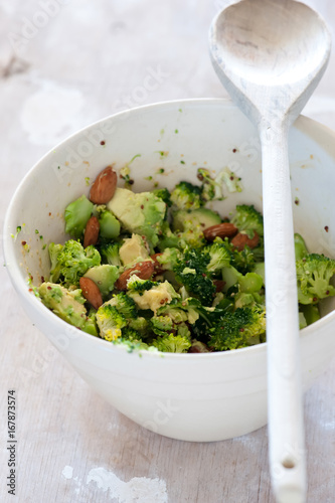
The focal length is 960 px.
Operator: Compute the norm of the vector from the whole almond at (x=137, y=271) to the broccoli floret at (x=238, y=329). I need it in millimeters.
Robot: 66 mm
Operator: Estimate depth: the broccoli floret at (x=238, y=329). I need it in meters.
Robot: 0.496 m
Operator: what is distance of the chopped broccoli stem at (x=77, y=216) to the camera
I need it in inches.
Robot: 21.5 in
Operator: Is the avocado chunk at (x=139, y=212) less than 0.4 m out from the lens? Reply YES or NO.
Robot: NO
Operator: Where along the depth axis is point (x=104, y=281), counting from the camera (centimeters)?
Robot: 52.2 cm
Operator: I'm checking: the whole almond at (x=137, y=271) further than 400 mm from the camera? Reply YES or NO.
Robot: YES
